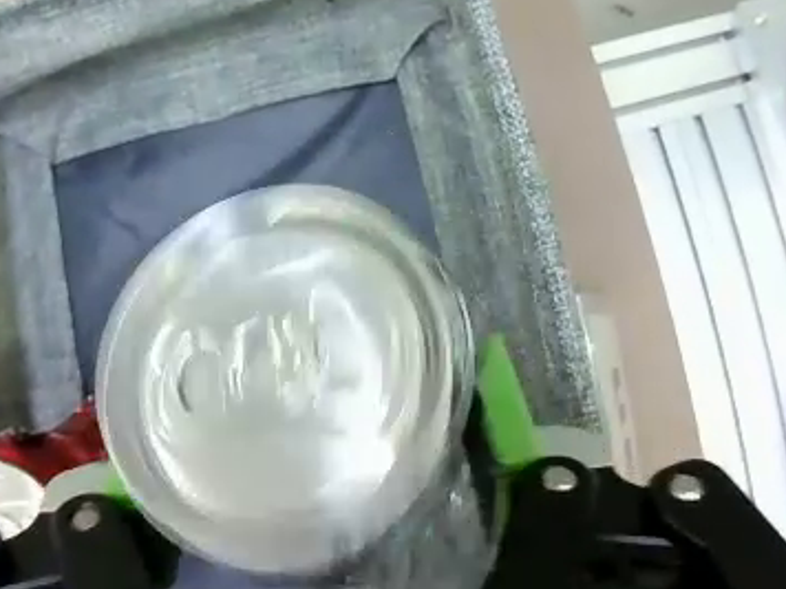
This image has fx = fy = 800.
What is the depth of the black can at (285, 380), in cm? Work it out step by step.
Physical span ≈ 5.3 cm
Endpoints: (131, 495), (440, 267)
Span in the image = √((440 − 131)² + (495 − 267)²) = 384 px
Distance from the camera = focal length × physical span ÷ span in the image = 800 × 5.3 ÷ 384 = 11.0 cm
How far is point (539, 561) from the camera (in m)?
0.09
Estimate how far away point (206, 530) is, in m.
0.10
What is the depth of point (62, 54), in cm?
31.4
